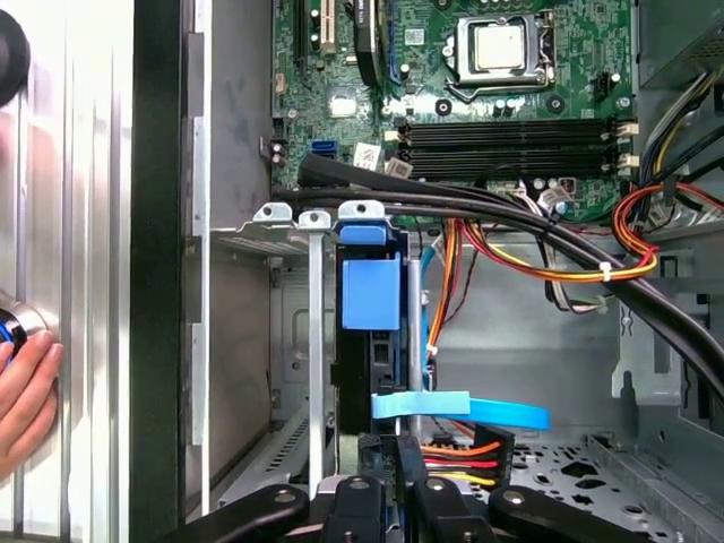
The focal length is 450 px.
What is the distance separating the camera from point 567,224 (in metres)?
0.296

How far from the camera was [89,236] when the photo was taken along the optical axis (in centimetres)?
35.0

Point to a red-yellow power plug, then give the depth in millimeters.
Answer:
(464, 458), 167 millimeters

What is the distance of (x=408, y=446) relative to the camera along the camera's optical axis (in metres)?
0.142

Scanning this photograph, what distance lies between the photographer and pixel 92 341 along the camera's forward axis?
1.141 feet

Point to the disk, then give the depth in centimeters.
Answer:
(372, 292), 16.7 centimeters

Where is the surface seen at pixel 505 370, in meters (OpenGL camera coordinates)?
(0.101, -0.066, -0.315)

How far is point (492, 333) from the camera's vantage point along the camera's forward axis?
0.317 metres

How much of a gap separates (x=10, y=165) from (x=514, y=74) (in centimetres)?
39.3

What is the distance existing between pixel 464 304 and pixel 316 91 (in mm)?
185

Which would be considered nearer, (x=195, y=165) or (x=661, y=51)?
(x=195, y=165)

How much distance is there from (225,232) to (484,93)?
21.7 cm

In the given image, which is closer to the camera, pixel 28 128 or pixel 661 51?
pixel 661 51

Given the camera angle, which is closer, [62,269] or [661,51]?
[661,51]

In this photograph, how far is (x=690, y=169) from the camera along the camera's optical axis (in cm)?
29.9

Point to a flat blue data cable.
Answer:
(464, 407)

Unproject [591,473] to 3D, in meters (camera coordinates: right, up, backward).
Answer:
(0.133, -0.114, -0.258)

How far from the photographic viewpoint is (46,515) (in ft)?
1.135

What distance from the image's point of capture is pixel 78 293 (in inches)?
13.75
